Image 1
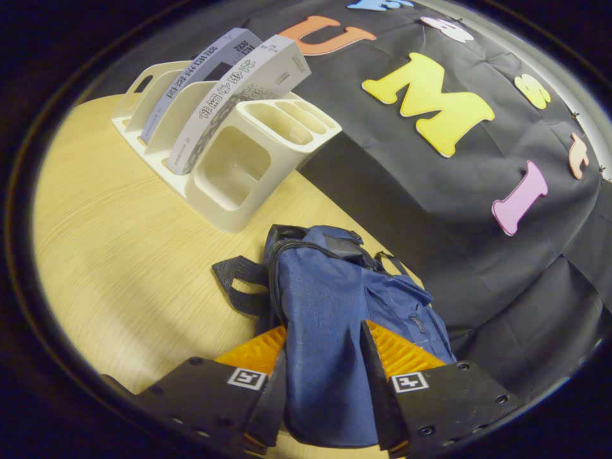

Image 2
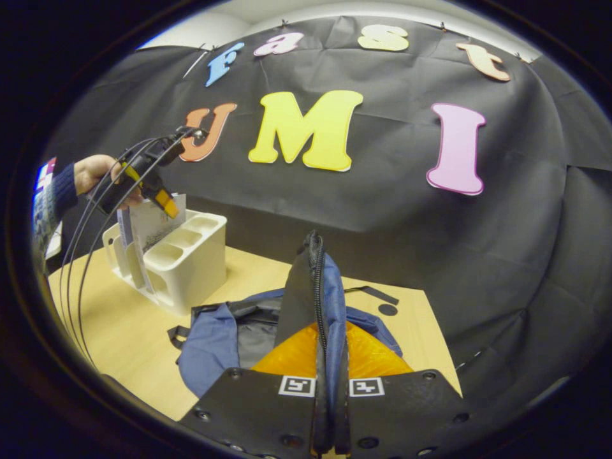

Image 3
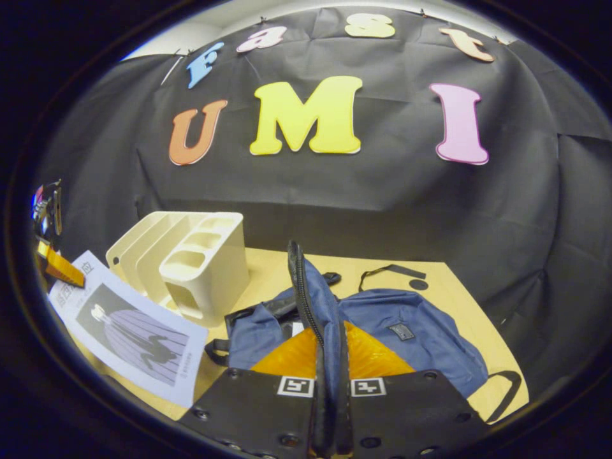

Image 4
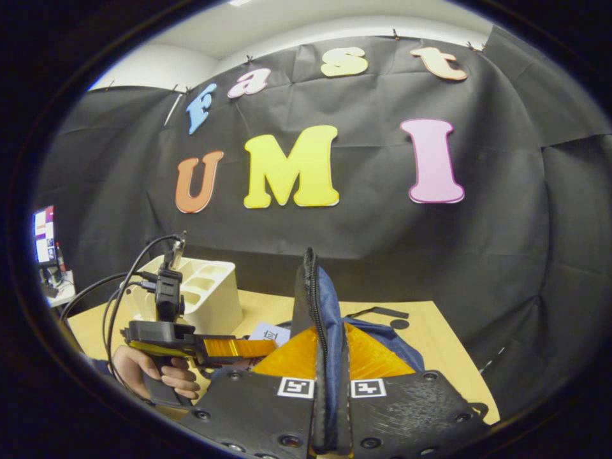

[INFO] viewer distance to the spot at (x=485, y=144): 41.0 centimetres.
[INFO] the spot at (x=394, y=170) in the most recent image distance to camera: 55.0 centimetres.
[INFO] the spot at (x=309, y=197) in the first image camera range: 53.4 centimetres.
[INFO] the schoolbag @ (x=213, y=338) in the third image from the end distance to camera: 31.5 centimetres.
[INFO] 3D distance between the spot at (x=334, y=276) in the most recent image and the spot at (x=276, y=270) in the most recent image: 21.0 centimetres.
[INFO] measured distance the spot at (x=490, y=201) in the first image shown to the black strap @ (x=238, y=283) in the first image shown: 72.4 centimetres.
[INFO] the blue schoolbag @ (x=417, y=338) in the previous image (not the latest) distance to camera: 27.3 centimetres.
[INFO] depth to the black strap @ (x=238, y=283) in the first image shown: 20.5 centimetres.
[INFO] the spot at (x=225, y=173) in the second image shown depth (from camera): 73.8 centimetres.
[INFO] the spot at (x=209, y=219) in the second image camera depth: 52.2 centimetres.
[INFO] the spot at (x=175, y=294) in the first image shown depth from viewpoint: 15.3 centimetres.
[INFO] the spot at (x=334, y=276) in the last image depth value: 65.1 centimetres.
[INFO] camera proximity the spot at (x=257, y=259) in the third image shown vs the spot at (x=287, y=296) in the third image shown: The spot at (x=287, y=296) in the third image shown.
